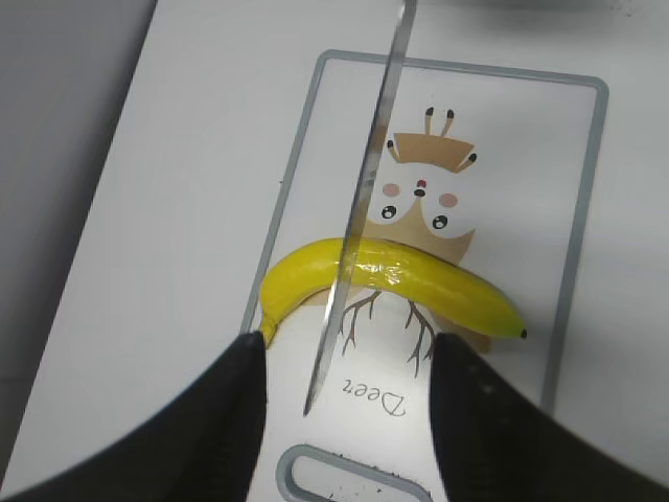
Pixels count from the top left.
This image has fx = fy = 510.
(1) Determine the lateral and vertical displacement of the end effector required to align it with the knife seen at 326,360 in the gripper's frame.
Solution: left 12 millimetres / down 144 millimetres
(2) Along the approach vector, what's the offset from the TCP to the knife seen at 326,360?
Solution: 218 millimetres
